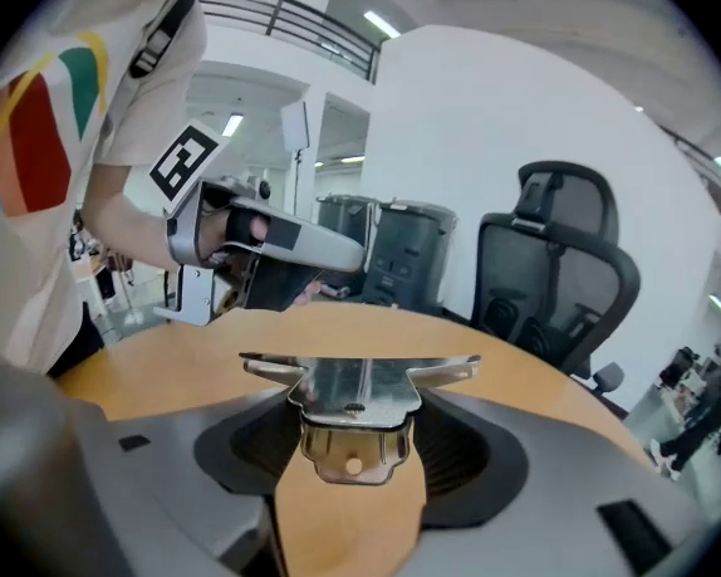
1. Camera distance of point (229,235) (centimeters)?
about 10.0 cm
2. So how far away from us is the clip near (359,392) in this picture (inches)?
about 3.6 in
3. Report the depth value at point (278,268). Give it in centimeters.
about 12.7 cm
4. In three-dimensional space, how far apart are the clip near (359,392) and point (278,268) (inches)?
about 3.8 in
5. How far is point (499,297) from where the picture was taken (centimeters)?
about 55.0 cm
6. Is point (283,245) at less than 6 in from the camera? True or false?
true
